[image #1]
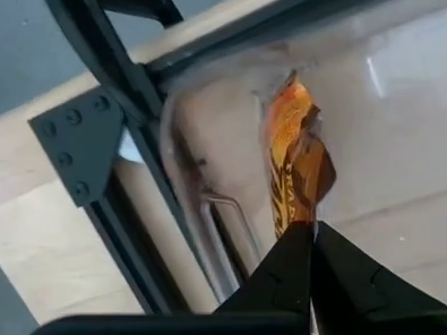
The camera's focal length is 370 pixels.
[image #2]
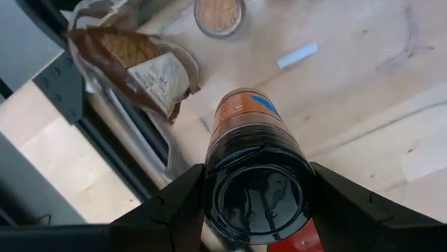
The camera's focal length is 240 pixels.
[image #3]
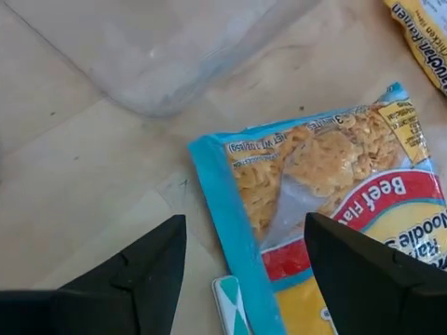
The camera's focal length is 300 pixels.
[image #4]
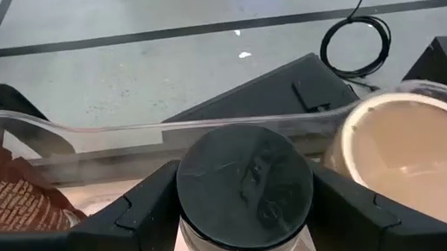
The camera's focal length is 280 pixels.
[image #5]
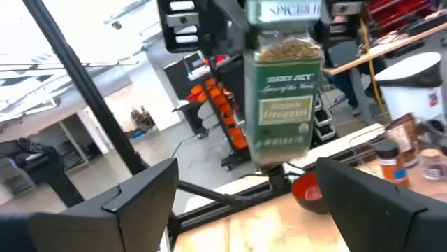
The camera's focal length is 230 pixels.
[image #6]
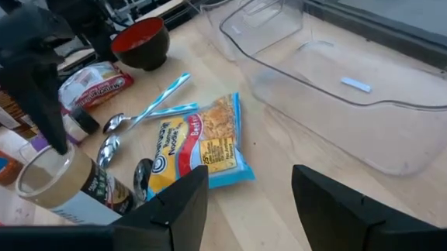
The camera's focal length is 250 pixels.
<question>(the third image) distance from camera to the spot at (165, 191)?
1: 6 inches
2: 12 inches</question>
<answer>1</answer>
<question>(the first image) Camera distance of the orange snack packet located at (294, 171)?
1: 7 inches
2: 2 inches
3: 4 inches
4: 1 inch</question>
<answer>3</answer>
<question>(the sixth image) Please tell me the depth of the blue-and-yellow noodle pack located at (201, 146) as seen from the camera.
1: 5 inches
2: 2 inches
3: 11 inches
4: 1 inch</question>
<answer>3</answer>
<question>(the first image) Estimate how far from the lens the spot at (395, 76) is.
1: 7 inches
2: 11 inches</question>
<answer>1</answer>
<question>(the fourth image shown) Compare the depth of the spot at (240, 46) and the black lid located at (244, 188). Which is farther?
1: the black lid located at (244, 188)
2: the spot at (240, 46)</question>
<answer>2</answer>
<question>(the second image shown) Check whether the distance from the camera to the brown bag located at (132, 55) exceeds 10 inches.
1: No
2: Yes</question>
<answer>1</answer>
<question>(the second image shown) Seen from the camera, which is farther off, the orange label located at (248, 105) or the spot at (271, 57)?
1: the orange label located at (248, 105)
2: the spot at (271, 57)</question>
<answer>2</answer>
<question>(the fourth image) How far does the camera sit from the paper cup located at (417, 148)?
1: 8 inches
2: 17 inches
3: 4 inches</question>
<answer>3</answer>
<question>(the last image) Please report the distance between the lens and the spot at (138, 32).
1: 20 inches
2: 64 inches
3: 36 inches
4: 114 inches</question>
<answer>1</answer>
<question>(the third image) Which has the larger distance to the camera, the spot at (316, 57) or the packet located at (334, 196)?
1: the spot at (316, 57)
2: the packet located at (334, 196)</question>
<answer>1</answer>
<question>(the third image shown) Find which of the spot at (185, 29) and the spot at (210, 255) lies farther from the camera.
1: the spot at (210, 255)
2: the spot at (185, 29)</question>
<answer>2</answer>
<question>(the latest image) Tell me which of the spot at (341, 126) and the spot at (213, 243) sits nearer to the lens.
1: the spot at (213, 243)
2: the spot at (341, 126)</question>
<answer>1</answer>
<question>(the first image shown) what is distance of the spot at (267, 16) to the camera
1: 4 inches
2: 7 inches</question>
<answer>2</answer>
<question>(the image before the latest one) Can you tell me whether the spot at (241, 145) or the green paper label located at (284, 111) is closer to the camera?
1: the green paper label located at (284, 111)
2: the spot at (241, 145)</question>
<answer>1</answer>
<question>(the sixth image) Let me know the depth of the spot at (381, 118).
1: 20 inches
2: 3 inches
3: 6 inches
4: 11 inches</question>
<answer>4</answer>
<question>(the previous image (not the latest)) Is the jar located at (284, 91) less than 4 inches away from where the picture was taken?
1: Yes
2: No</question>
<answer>2</answer>
